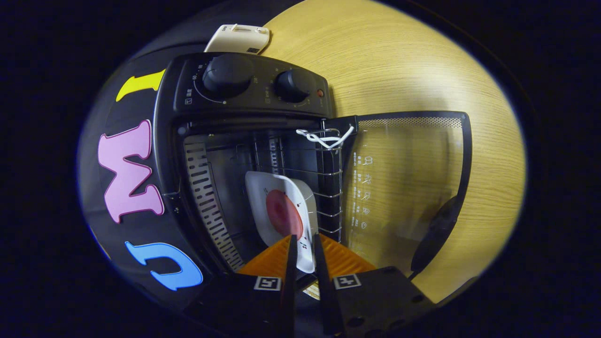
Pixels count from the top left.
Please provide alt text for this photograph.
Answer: A wide-angle view shows a robotic gripper reaching towards a white dish with a reddish centre in an open toaster oven.
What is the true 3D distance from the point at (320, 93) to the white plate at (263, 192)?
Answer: They're about 169 mm apart.
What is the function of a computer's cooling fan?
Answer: A cooling fan moves air through the computer to carry heat away from its components.
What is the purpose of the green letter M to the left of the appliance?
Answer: The letter M is pink rather than green, and it appears to be decorative.
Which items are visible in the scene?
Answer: Toaster oven, dish, wire rack, gripper, colourful letters, wooden surface
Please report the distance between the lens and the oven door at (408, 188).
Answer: About 144 mm.
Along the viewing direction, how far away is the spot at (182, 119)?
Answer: Maybe 66 mm.
